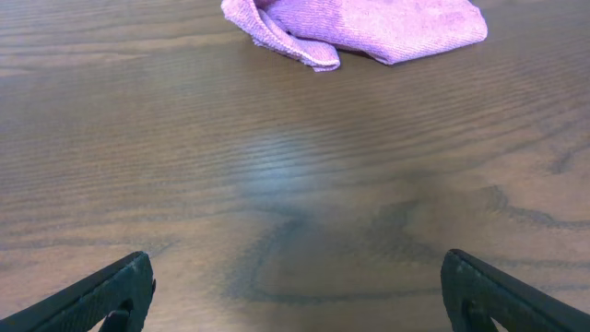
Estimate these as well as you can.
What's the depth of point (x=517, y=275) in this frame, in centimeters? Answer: 17.2 centimeters
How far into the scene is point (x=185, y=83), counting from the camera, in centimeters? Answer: 25.7 centimeters
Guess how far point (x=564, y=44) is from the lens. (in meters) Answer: 0.265 meters
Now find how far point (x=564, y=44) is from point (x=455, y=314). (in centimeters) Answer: 30.4 centimeters
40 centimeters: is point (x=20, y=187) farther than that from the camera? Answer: no
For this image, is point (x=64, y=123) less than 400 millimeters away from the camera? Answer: yes
